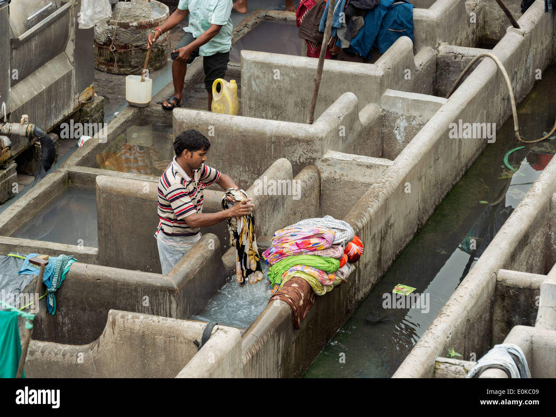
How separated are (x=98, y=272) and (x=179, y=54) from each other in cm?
700

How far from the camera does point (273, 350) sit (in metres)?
11.5

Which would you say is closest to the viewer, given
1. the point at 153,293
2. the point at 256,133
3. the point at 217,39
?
the point at 153,293

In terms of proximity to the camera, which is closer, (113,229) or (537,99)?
(113,229)

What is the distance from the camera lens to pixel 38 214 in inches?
669

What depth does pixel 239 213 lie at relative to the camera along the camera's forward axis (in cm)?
1252

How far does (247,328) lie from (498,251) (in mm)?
1909

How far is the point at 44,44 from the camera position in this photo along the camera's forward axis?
688 inches

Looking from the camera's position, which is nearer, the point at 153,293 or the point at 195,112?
the point at 153,293

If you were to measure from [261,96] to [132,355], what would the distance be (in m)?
8.50

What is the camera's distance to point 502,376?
30.6ft

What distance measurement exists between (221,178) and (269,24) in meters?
12.9

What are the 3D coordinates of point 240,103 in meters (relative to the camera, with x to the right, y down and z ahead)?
(-0.47, -1.31, 21.14)

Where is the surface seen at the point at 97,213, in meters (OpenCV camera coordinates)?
(-1.53, 0.05, 14.46)

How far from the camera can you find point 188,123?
16.3m

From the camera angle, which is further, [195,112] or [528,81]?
[528,81]

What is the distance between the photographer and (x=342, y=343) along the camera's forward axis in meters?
13.6

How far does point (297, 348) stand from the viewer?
12.4 meters

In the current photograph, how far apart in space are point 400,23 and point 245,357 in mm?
9911

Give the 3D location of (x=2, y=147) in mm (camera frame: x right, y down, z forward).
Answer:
(-2646, -584, 16358)

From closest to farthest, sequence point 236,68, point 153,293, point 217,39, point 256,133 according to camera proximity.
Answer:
point 153,293 < point 256,133 < point 217,39 < point 236,68

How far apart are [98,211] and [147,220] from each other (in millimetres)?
524

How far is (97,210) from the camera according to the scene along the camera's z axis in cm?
1433
